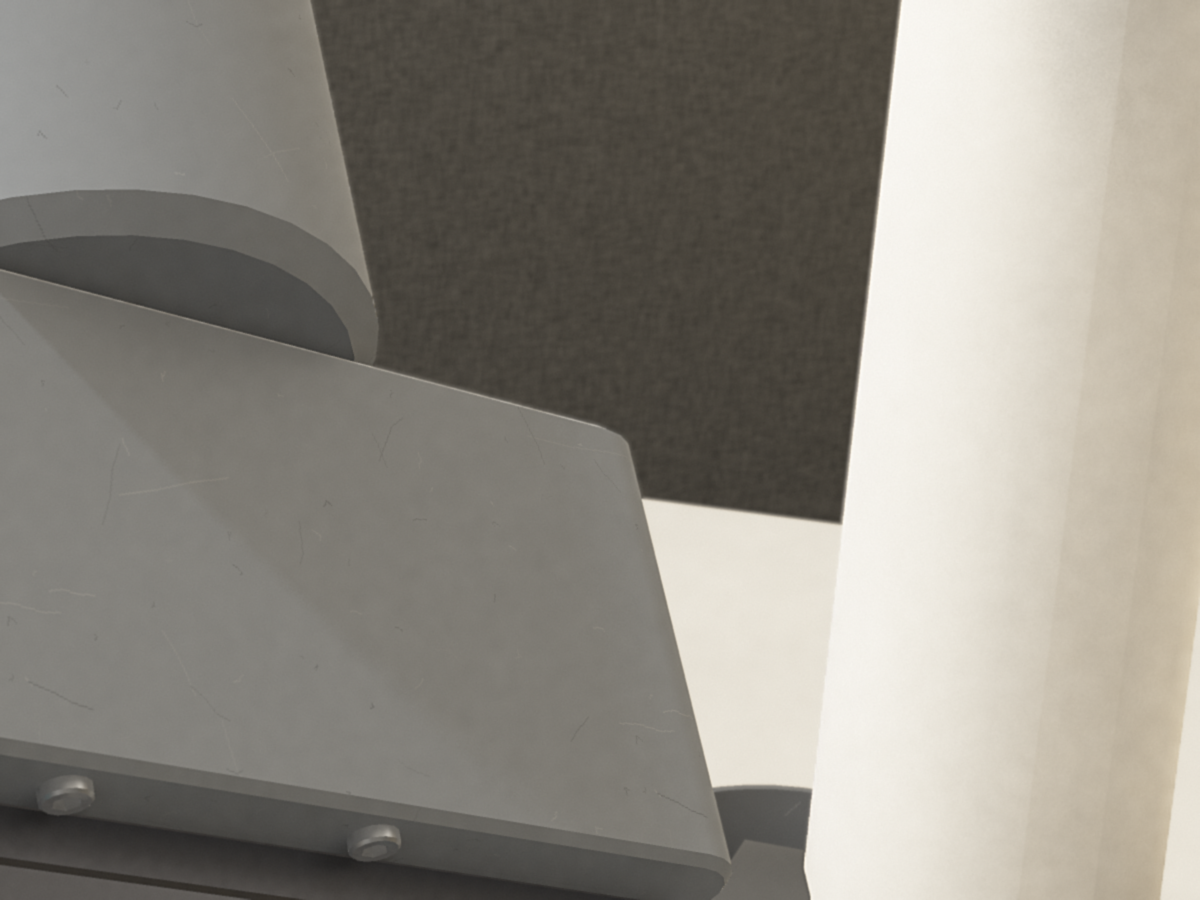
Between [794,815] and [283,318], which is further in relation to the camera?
[794,815]

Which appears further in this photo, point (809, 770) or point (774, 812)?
point (809, 770)

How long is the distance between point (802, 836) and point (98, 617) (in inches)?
29.32

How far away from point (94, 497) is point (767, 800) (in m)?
0.735

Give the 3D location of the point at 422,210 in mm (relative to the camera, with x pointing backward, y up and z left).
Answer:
(-3596, 232, 172)

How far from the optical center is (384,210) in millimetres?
3577

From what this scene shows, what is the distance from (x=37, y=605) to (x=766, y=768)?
1005 mm

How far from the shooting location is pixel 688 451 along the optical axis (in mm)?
3832

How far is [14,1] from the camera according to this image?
1.139 ft

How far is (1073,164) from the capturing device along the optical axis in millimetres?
630

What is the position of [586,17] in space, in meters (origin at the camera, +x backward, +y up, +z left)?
(-3.613, 0.421, 0.013)

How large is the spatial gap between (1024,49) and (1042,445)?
6.8 cm

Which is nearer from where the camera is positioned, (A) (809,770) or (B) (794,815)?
(B) (794,815)

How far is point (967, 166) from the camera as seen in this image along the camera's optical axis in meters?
0.637

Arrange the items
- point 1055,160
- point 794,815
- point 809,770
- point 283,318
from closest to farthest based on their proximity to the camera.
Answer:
point 283,318
point 1055,160
point 794,815
point 809,770

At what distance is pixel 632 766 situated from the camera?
362 mm

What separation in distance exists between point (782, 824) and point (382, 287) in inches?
101.34

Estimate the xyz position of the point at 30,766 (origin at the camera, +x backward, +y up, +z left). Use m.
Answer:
(-0.314, -0.027, 0.048)

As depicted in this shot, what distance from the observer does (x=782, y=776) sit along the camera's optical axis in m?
1.309

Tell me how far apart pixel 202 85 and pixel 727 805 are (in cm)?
72.0

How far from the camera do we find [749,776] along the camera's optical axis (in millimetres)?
1308

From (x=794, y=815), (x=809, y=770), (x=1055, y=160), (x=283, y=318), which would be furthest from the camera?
(x=809, y=770)

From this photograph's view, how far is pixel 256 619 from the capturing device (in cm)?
33.8
